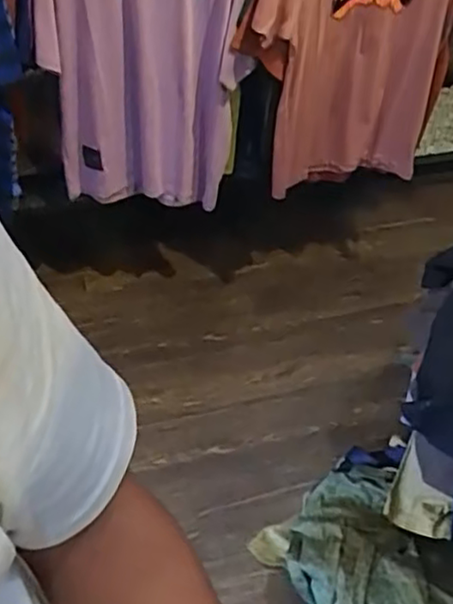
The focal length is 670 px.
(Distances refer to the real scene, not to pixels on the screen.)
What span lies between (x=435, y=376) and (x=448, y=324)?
0.093 metres

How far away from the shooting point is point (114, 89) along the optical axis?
162.3cm

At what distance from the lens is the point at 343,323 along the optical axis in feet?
6.309

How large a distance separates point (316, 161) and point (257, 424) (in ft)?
2.251

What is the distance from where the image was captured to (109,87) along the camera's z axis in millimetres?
1615

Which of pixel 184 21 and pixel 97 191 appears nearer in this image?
pixel 184 21

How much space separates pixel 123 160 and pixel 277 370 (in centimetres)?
68.4

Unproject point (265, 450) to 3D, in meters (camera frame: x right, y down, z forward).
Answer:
(0.096, 0.368, 1.686)

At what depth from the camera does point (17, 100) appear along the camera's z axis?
5.790ft

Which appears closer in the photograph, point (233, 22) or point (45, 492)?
point (45, 492)

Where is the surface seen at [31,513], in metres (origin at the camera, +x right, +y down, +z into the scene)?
(-0.108, 0.117, 0.372)

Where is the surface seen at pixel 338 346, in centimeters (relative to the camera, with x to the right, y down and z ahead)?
(30.3, 11.9, 185.1)

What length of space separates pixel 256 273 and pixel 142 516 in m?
1.606

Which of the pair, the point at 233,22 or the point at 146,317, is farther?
the point at 146,317

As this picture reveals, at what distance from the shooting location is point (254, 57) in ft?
4.838

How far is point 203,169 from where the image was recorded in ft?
5.605

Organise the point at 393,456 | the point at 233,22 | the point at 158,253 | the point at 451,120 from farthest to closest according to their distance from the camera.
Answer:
1. the point at 451,120
2. the point at 158,253
3. the point at 393,456
4. the point at 233,22

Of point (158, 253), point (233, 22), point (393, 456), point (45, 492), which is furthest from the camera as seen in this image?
point (158, 253)

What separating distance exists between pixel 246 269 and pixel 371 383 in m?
0.502

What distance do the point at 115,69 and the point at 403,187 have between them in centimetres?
106.9

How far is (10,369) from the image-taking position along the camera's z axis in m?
0.327

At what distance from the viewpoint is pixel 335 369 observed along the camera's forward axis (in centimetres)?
180.2

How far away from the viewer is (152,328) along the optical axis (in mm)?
1891
